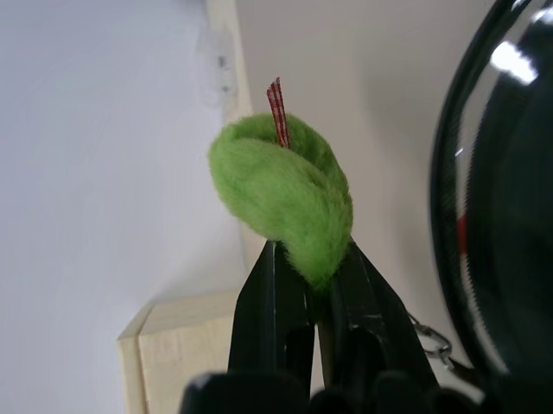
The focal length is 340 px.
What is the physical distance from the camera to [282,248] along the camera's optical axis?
7.0cm

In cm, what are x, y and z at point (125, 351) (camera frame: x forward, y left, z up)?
(35.1, 15.6, -14.9)

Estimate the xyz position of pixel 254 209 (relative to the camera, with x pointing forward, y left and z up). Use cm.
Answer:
(7.0, 0.4, 0.0)

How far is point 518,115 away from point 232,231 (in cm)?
55.8

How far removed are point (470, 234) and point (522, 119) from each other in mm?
45

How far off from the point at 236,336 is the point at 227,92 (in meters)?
0.643

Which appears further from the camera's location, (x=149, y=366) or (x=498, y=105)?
(x=149, y=366)

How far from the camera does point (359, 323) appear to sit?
61 millimetres

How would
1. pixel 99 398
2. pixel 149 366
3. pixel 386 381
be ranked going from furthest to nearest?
pixel 99 398 → pixel 149 366 → pixel 386 381

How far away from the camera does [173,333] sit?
14.73 inches

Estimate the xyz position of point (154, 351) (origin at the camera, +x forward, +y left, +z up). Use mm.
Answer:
(366, 131, -155)

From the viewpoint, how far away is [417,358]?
0.061 metres

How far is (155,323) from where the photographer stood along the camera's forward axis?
0.419m

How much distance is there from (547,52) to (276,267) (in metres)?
0.107

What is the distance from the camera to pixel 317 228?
66 millimetres

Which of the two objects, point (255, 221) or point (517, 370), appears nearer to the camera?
point (255, 221)

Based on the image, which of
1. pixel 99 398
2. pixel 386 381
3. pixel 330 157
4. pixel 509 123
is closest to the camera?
pixel 386 381

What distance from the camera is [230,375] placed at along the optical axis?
0.164 feet

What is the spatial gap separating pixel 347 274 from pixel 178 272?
1.925 feet

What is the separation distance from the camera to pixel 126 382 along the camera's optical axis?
1.131ft

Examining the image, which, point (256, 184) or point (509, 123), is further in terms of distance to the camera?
point (509, 123)

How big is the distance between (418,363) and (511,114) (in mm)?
98

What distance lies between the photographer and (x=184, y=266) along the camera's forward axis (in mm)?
615
